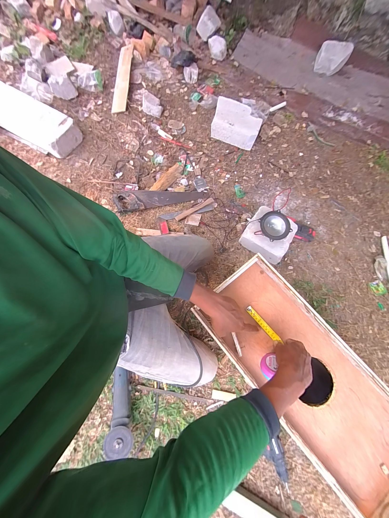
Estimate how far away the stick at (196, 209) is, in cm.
93.9
